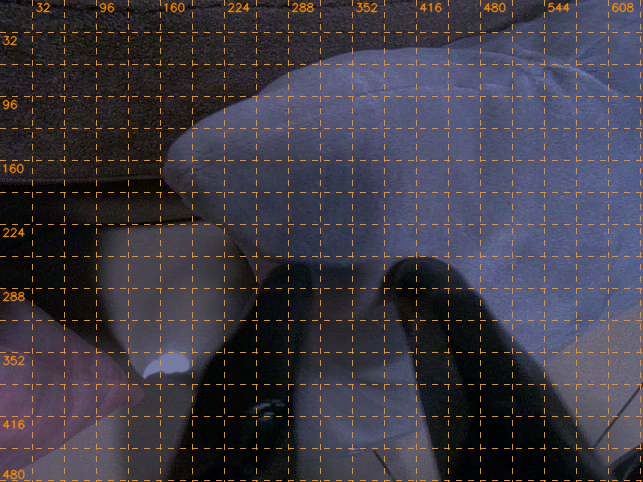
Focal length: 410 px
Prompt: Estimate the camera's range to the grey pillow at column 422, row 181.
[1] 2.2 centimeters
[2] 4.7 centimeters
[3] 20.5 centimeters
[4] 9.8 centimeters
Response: [4] 9.8 centimeters

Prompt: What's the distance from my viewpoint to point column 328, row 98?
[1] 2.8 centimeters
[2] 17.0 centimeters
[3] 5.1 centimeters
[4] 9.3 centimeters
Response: [4] 9.3 centimeters

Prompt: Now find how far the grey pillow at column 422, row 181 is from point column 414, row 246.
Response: 1.6 centimeters

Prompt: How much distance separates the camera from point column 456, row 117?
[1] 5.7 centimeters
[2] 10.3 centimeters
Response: [2] 10.3 centimeters

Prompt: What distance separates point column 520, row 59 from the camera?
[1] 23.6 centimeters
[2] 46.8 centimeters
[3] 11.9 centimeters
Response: [3] 11.9 centimeters

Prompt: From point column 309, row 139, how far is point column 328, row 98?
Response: 1.2 centimeters

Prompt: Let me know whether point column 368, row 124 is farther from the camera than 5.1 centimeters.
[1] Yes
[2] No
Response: [1] Yes

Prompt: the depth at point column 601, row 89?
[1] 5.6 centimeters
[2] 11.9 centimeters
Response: [2] 11.9 centimeters

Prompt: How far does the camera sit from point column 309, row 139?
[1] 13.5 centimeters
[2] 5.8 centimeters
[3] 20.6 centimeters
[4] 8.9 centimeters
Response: [4] 8.9 centimeters

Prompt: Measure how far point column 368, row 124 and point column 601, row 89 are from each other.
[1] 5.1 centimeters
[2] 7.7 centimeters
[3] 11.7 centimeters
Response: [2] 7.7 centimeters

